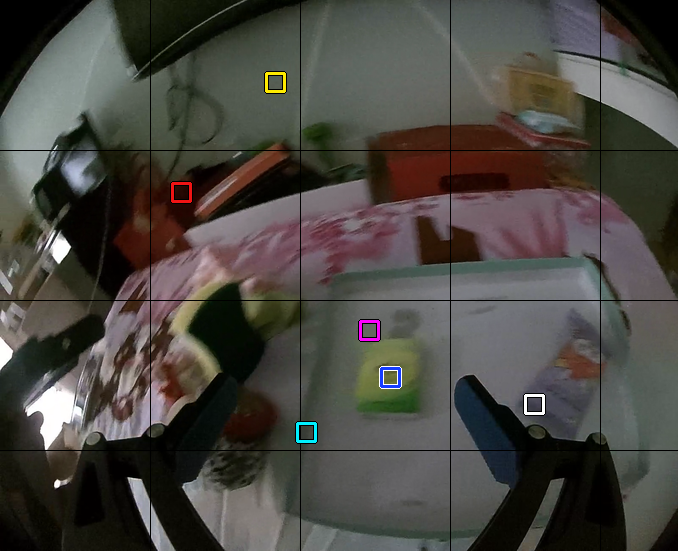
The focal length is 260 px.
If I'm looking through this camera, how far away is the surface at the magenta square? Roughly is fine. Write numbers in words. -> twenty-five centimetres
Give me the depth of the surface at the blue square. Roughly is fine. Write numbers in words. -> nineteen centimetres
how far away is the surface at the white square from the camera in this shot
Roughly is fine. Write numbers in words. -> fifteen centimetres
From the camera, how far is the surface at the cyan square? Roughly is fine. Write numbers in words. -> twenty centimetres
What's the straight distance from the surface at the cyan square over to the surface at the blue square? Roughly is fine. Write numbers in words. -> nine centimetres
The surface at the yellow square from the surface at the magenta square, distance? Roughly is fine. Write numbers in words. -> sixty-seven centimetres
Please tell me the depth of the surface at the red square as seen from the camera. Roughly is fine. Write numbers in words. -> forty-nine centimetres
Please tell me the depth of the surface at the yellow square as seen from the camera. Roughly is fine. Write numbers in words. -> forty-eight centimetres
